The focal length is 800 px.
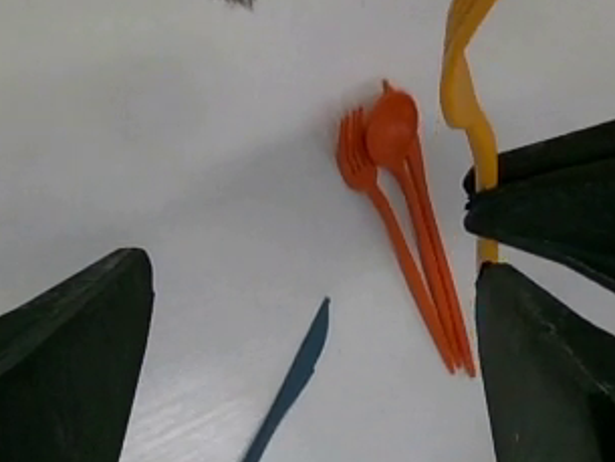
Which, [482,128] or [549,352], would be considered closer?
[549,352]

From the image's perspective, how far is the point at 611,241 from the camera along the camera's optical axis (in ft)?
0.661

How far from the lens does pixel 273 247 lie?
401 mm

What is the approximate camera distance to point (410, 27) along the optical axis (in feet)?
1.512

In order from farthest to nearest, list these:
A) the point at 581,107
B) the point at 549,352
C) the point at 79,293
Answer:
the point at 581,107, the point at 79,293, the point at 549,352

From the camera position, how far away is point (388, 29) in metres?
0.450

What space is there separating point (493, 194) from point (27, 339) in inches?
5.03

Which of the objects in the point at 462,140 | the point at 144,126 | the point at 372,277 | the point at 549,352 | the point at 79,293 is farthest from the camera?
the point at 462,140

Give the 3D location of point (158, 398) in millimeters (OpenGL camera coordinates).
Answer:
(-67, -75, -363)

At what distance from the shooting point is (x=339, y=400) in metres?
0.429

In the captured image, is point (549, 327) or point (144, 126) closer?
point (549, 327)

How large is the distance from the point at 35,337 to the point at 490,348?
7.1 cm

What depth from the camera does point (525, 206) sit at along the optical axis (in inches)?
7.73

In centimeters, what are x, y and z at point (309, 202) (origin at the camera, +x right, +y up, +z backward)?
(0.1, 1.5, -41.6)

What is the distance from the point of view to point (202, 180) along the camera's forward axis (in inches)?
14.81

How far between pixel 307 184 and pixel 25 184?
0.477 feet

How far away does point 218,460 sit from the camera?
0.383 m

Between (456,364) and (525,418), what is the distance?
15.15 inches

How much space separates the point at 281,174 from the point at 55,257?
0.400 ft

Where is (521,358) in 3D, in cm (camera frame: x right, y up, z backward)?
(2.9, -1.7, -10.9)

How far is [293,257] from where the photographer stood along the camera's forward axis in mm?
409

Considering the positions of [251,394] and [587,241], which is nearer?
[587,241]
